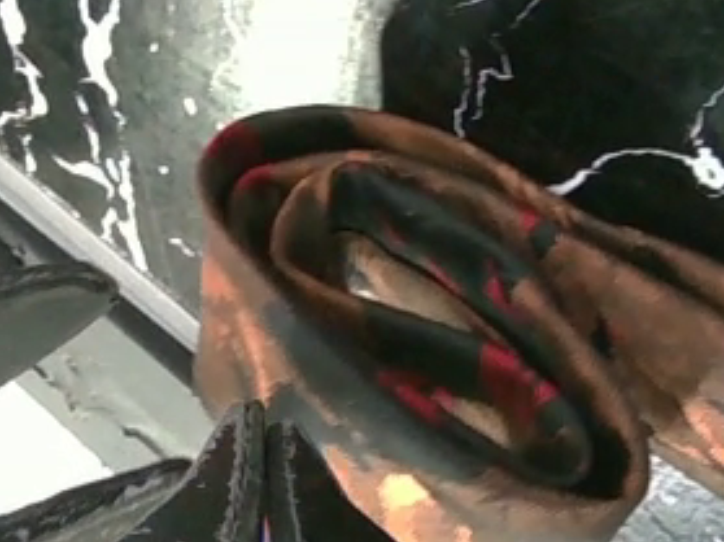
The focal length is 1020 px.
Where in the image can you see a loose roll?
[434, 322]

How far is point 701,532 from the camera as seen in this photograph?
208mm

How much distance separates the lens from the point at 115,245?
0.988 feet

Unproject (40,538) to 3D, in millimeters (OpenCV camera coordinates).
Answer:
(-50, 41, 153)

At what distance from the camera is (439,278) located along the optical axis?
178 millimetres

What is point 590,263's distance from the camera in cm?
16.5

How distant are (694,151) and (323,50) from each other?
71 millimetres

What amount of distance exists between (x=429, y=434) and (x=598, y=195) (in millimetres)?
53

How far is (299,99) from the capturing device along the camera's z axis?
20.5 cm

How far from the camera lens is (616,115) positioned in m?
0.159

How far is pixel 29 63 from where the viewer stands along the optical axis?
0.873 ft

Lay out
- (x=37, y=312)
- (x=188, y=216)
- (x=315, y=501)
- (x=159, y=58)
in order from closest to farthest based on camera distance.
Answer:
(x=315, y=501) → (x=37, y=312) → (x=159, y=58) → (x=188, y=216)

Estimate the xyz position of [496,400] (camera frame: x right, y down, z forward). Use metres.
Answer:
(0.020, 0.020, 0.157)

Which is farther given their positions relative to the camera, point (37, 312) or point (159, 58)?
point (159, 58)

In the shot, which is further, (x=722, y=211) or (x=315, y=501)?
(x=722, y=211)

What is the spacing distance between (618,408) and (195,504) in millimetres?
72

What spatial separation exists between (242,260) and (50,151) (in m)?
0.154

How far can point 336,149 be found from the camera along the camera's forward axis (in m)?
0.186
